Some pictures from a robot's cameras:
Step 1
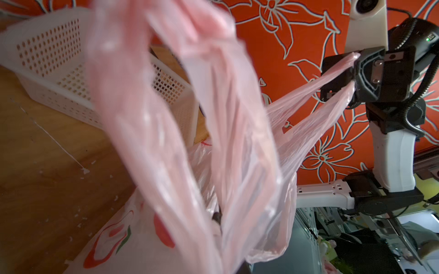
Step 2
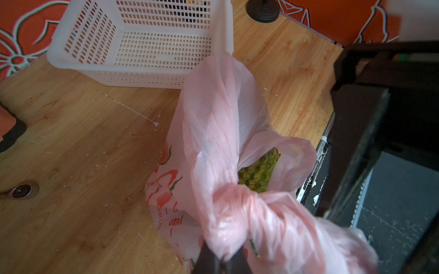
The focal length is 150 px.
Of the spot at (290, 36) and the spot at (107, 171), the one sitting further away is the spot at (290, 36).
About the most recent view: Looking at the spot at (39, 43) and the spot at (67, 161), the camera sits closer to the spot at (67, 161).
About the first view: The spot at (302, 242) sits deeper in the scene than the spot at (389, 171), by 40.6 centimeters.
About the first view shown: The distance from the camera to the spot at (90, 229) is 26.6 centimeters.
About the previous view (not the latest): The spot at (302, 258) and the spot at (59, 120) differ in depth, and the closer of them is the spot at (59, 120).
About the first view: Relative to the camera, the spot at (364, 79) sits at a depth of 20.2 centimeters.
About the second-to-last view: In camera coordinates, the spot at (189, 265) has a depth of 7.7 centimeters.
